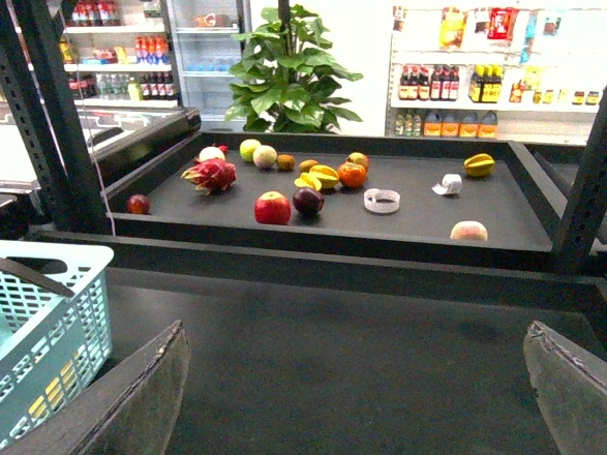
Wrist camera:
Query: Would you say the basket seen at <34, 327> lies more than 0.2 m from where the camera is?
[a] Yes
[b] No
Result: a
Query: Would you say the spot at <137, 174> lies more than 0.6 m from where the camera is?
[a] No
[b] Yes
Result: b
Query: Would you say the spot at <48, 89> lies more than 0.4 m from where the camera is?
[a] Yes
[b] No
Result: a
Query: Would you say the spot at <394, 425> lies more than 1 m from where the camera is?
[a] Yes
[b] No
Result: b
Query: Would you say the spot at <473, 179> lies more than 3 m from where the camera is?
[a] No
[b] Yes
Result: a
Query: Would you say the spot at <138, 441> lies more than 0.2 m from where the camera is?
[a] No
[b] Yes
Result: a
Query: Between the spot at <137, 174> and the basket seen at <34, 327>, how far is it?
[a] 0.808 m
[b] 1.177 m
Result: a
Query: I'd like the distance from the camera to the spot at <165, 211>.
[a] 1.144 m
[b] 0.300 m
[c] 0.586 m
Result: a
